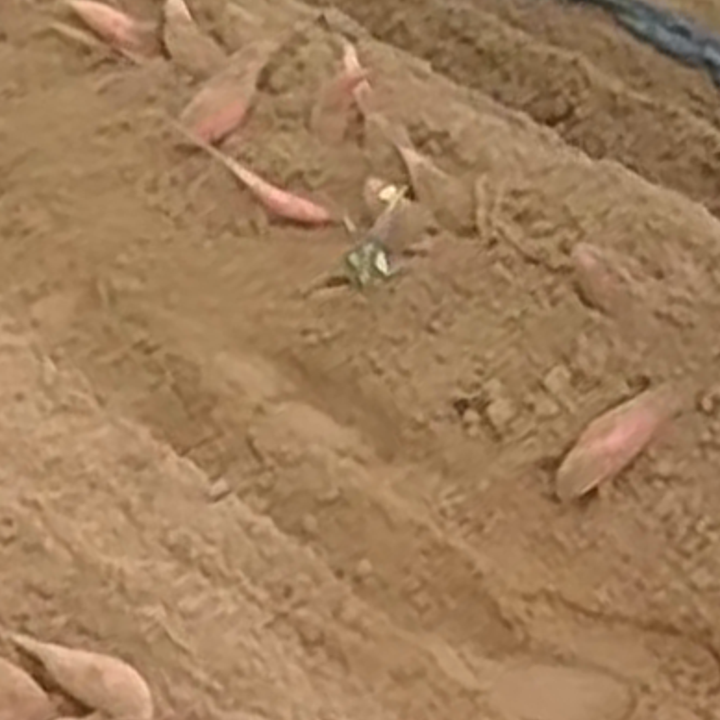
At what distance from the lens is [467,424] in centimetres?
190.1

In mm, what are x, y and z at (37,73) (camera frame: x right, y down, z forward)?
(-506, -454, 2358)

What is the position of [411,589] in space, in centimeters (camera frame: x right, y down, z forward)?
(6.3, 27.5, 177.1)

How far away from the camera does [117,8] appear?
239.2 centimetres

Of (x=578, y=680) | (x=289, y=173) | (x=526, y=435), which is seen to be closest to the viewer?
(x=578, y=680)

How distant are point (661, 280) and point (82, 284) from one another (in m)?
0.825

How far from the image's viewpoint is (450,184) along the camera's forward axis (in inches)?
82.43

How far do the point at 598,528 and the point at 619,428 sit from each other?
5.24 inches

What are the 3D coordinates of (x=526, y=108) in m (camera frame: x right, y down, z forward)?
(0.280, -0.423, 2.439)

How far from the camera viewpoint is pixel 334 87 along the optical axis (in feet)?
7.128

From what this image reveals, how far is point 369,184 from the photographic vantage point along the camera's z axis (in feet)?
6.858

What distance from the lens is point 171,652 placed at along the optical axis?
4.992 ft

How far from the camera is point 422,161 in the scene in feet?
6.950

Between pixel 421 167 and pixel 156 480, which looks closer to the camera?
pixel 156 480

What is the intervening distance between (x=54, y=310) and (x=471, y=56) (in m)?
0.841

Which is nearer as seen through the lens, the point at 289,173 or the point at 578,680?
the point at 578,680

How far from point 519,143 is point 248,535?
0.798 metres

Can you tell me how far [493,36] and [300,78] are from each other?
16.42 inches

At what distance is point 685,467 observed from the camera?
1820 millimetres

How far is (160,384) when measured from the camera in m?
2.013

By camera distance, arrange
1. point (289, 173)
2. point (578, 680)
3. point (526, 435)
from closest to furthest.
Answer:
point (578, 680) → point (526, 435) → point (289, 173)

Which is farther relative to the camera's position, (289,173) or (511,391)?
(289,173)

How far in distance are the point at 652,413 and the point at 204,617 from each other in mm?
637
